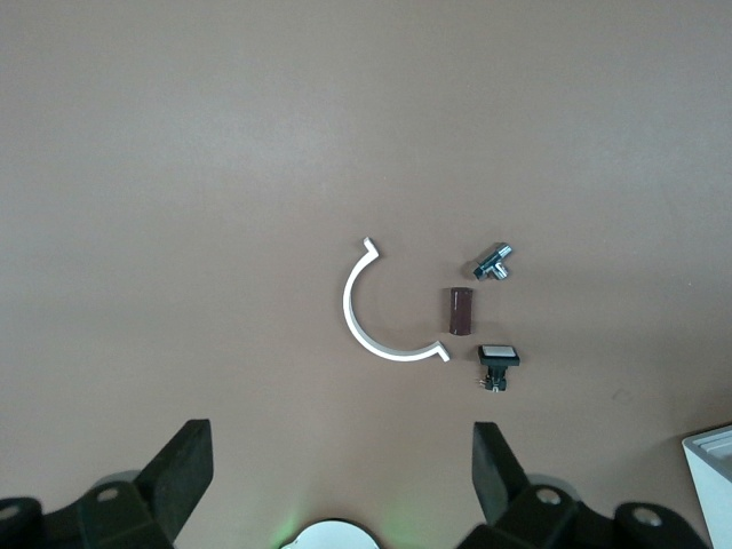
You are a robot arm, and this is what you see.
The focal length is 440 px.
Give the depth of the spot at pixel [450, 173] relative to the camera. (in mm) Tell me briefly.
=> It's roughly 580mm from the lens.
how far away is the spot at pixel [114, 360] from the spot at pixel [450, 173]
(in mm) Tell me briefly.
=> approx 565mm
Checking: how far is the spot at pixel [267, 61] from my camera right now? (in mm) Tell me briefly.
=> That's 572mm.
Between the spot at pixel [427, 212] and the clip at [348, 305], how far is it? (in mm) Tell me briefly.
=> I get 165mm.
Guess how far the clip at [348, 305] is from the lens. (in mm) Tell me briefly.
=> About 604mm.
